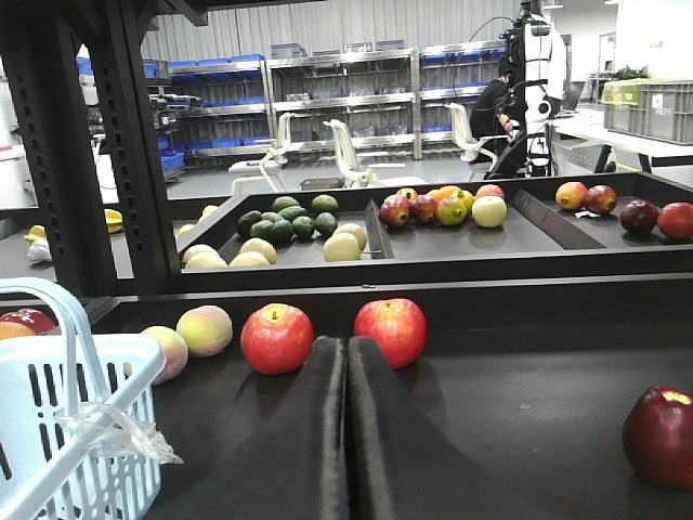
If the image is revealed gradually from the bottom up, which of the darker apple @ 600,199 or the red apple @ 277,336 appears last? The darker apple.
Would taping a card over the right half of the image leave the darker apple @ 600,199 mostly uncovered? No.
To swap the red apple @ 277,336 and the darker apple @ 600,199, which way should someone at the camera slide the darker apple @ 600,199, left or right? Left.
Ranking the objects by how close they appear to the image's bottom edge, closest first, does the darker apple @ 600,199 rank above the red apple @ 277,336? No.
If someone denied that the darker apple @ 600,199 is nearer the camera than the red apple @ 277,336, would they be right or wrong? Right.
